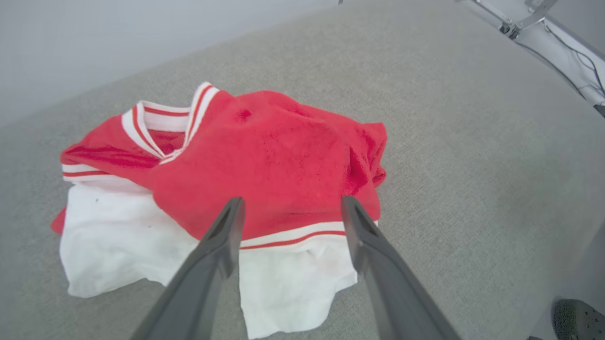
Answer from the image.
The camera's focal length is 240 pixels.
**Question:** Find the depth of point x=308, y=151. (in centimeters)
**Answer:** 15.7 centimeters.

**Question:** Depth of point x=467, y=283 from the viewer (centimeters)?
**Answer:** 22.5 centimeters.

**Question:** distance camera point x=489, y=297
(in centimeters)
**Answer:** 22.4 centimeters.

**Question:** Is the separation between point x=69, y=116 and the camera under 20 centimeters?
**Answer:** No.

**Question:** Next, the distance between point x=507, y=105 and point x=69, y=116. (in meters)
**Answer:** 0.546 meters.

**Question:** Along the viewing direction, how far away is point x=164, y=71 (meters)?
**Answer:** 0.293 meters.

